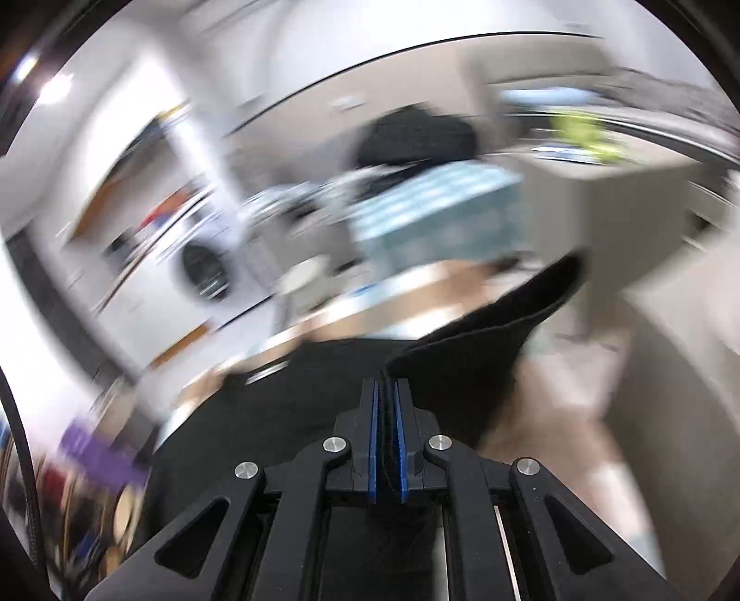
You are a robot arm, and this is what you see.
Operator: If I drew a straight line from the surface at <416, 95> to the surface at <565, 420>, how long would it be?
Robot: 267 centimetres
Operator: Please give distance of the surface at <508, 473> from the surface at <138, 255>.
Robot: 272 centimetres
Operator: Verify: the surface at <473, 197> has smaller depth from the camera than the surface at <426, 482>. (yes/no)
Robot: No
Operator: camera to the surface at <565, 420> distance pls
Robot: 19 centimetres
Operator: The surface at <416, 95> vs the surface at <508, 473>: is the first one farther from the camera? (yes/no)
Robot: Yes
